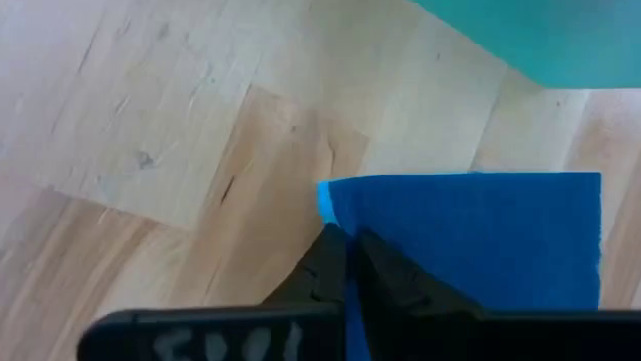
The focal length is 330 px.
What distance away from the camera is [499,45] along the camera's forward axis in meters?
0.116

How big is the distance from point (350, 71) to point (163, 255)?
0.260 ft

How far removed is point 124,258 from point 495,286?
125mm

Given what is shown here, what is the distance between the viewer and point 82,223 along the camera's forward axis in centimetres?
8.8

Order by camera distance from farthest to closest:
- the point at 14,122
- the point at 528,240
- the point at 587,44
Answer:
the point at 528,240 > the point at 587,44 > the point at 14,122

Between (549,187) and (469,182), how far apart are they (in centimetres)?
3.8

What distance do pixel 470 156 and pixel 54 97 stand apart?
0.129 meters

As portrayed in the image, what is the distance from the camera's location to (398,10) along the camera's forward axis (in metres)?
0.108

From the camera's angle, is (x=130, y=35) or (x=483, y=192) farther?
(x=483, y=192)

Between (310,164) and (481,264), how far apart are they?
0.073 metres

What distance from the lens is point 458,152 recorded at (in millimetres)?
121

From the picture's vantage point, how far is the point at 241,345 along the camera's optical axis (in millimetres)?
37

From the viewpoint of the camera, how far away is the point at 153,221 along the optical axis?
9.4 centimetres

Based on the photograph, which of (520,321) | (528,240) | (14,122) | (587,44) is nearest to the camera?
(520,321)

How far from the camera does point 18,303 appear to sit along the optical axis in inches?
3.39

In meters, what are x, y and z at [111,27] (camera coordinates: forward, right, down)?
(0.085, -0.054, -0.040)

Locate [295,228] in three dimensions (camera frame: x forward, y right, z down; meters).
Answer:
(0.106, -0.008, 0.015)

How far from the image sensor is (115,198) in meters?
0.090

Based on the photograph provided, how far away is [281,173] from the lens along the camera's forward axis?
0.337ft

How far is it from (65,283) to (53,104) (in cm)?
4.7

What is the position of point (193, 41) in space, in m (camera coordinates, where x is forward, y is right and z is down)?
(0.091, -0.035, -0.038)

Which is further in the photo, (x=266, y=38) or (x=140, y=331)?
(x=266, y=38)

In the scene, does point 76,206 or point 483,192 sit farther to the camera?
point 483,192
